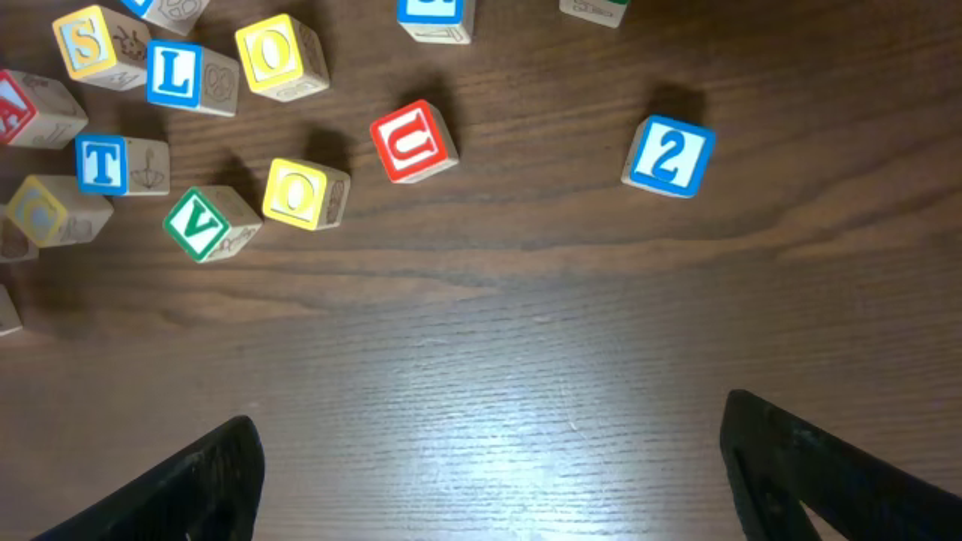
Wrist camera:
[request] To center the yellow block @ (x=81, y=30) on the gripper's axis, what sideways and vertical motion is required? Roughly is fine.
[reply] 200 mm to the left, then 79 mm up
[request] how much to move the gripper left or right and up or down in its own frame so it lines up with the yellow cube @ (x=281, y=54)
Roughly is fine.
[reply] 94 mm to the left, then 68 mm up
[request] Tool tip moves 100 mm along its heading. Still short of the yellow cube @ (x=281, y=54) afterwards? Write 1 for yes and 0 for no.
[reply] 1
